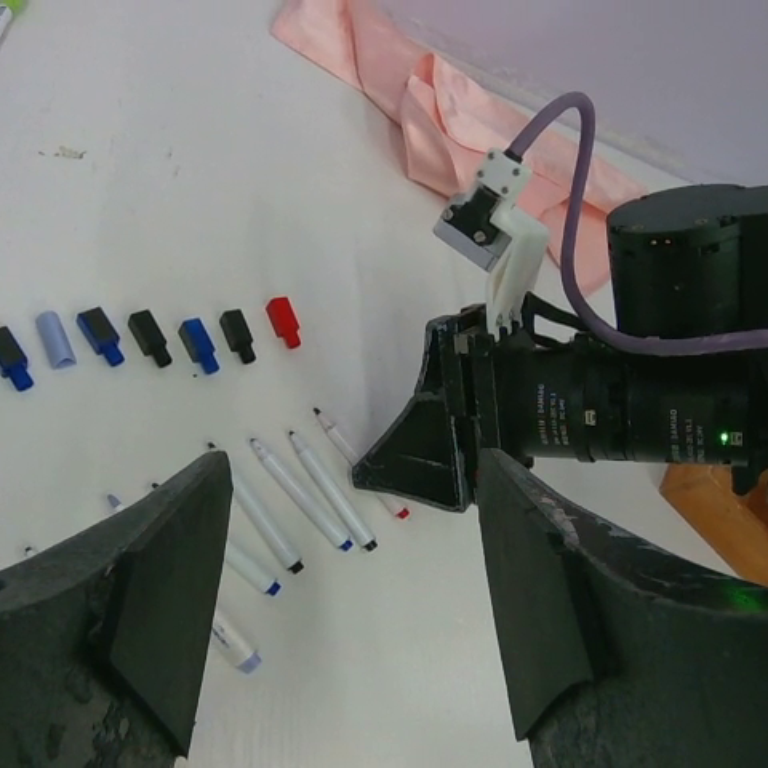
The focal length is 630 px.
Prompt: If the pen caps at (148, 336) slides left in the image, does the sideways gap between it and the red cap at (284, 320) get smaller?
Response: no

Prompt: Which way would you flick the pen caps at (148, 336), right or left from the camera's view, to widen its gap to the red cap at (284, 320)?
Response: left

